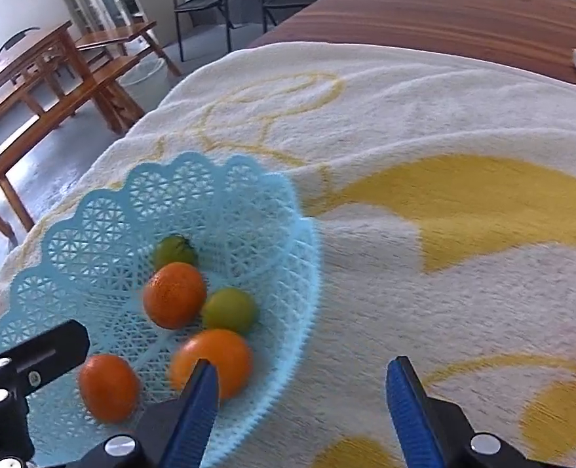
Input: Given the wooden table at x=470, y=7 and the spot at pixel x=381, y=324, return the one farther from the camera.
Output: The wooden table at x=470, y=7.
Input: Give me the range from the camera to the spot at pixel x=572, y=431. (Unit: millimeters) A rough figure will do. Write numbers in words.
Output: One hundred thirty-seven millimetres.
Input: Give the 3D distance separating the spot at pixel x=333, y=292 and the wooden table at x=470, y=7. (Unit: millimeters) A rough figure will do. Write numbers in words.
Output: Four hundred eighty-nine millimetres.
Input: What depth would a depth sensor at the camera report for the light blue lattice basket at x=96, y=219, in millimeters? A rough figure will do. Write numbers in words.
Output: Two hundred sixty-seven millimetres.
Input: Are the camera and the spot at pixel x=27, y=117 separated by more than 1700 millimetres? Yes or no?
Output: Yes.
Input: Tell me how far into the scene the spot at pixel x=185, y=300 sits, measured from the camera. (Unit: millimeters) A rough figure will do. Write numbers in words.
Output: Two hundred eleven millimetres.
